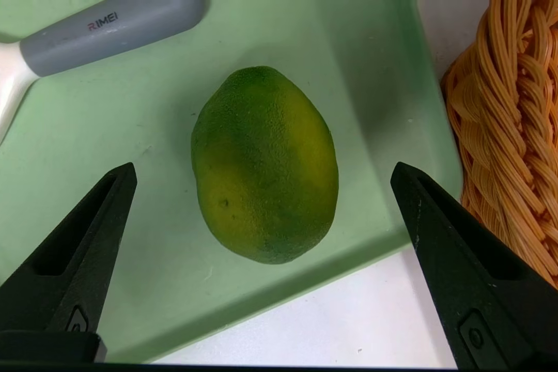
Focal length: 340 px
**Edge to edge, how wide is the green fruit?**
roughly 0.057 m

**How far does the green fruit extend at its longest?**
roughly 0.082 m

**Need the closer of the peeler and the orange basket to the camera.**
the orange basket

